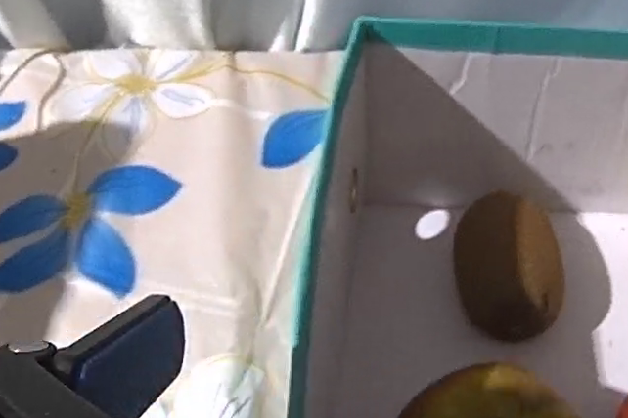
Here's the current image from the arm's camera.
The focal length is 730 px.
the brown kiwi at (510, 280) span across:
4.5 centimetres
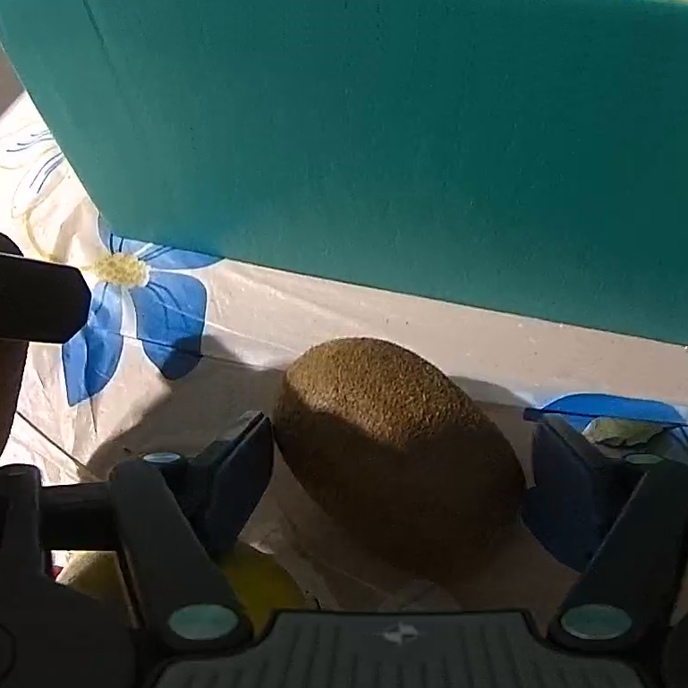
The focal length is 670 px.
the fuzzy brown kiwi at (383, 438) span across:
3.7 centimetres
